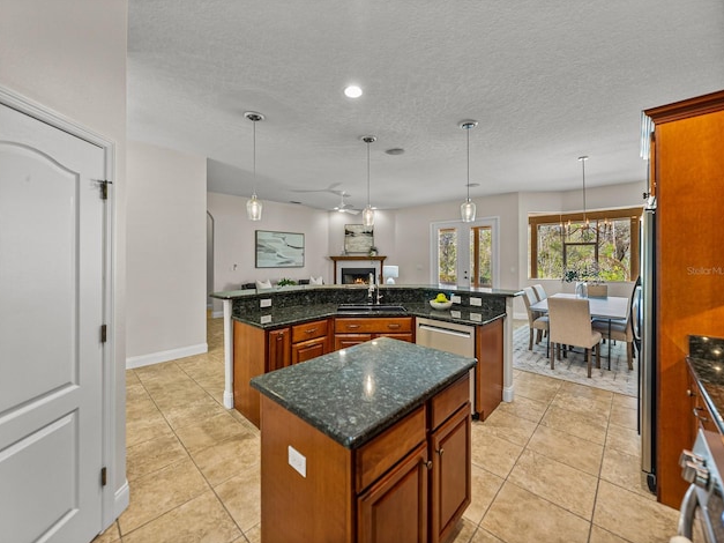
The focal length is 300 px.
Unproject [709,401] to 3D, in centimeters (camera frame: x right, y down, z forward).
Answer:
(136, 51, 118)

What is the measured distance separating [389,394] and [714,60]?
10.3ft

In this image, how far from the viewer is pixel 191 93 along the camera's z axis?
8.32 ft

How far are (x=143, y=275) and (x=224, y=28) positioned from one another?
311 cm

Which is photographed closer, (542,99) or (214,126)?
(542,99)

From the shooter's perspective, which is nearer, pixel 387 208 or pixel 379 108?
pixel 379 108

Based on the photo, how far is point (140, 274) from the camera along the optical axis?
12.3ft

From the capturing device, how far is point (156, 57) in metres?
2.08

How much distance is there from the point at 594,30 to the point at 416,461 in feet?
8.44

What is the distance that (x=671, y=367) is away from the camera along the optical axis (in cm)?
167

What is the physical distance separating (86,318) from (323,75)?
217 cm

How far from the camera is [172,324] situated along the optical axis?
404cm

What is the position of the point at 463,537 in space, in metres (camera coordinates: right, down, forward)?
(0.52, 1.36, 1.55)

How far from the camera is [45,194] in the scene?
50.6 inches

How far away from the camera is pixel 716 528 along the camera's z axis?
0.68 meters

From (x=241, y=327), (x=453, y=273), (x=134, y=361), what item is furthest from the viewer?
(x=453, y=273)

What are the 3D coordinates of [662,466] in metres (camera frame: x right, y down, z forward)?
(1.71, 1.11, 1.72)

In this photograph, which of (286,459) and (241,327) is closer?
(286,459)

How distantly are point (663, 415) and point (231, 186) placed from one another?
21.8 ft

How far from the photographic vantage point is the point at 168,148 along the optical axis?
3830 millimetres

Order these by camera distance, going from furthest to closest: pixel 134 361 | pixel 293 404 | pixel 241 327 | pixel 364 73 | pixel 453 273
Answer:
pixel 453 273
pixel 134 361
pixel 241 327
pixel 364 73
pixel 293 404

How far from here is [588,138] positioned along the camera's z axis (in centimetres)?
352

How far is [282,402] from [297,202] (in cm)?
716
